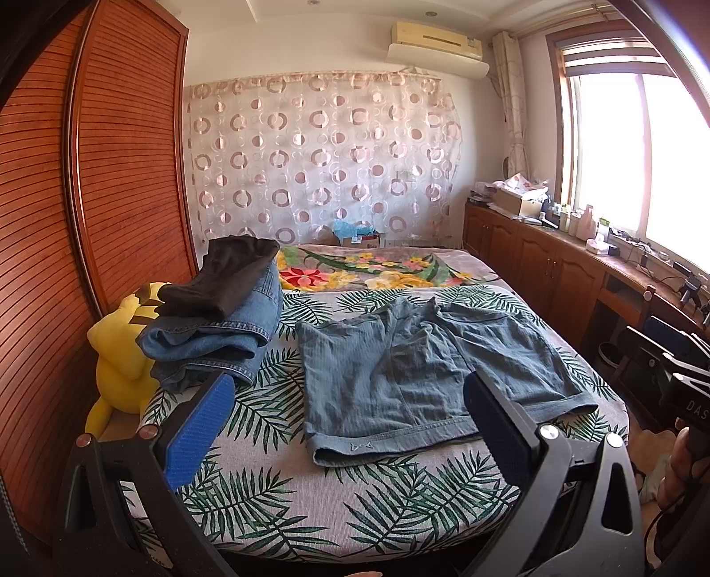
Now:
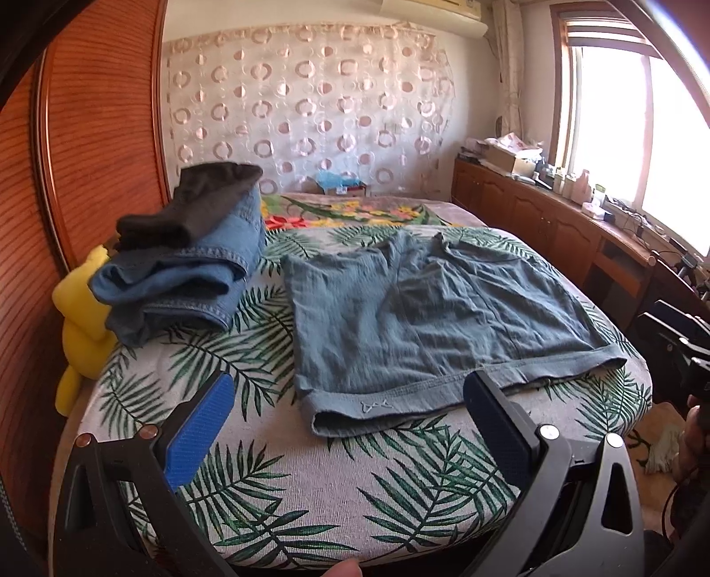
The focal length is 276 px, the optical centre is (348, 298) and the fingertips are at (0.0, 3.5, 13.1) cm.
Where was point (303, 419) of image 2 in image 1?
[308, 454]
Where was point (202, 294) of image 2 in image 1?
[233, 358]
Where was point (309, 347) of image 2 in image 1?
[315, 402]
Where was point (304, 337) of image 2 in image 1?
[312, 394]
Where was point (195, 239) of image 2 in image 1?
[227, 315]
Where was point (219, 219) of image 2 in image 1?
[245, 297]
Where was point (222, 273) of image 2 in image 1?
[249, 342]
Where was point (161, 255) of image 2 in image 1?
[199, 325]
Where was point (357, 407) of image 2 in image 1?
[347, 446]
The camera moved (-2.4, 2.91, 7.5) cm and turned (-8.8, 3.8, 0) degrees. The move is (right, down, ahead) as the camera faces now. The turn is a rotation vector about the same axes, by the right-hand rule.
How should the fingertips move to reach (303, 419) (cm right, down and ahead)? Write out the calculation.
In image 1: (308, 454)
Lens distortion: too large to triangulate
Depth by eye ≈ 18.6 cm
Right of the camera ≈ -3.3 cm
Down from the camera ≈ 8.8 cm
Offset = (right, down, depth) - fingertips = (-3.3, 8.8, 18.6) - (0.0, 3.5, 13.1) = (-3.3, 5.3, 5.5) cm
Is that point where the fingertips would close? no
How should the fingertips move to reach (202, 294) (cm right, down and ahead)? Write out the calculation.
In image 1: (233, 358)
Lens distortion: too large to triangulate
Depth by eye ≈ 23.7 cm
Right of the camera ≈ -14.0 cm
Down from the camera ≈ -0.4 cm
Offset = (right, down, depth) - fingertips = (-14.0, -0.4, 23.7) - (0.0, 3.5, 13.1) = (-14.0, -3.9, 10.6) cm
Is that point where the fingertips would close? no
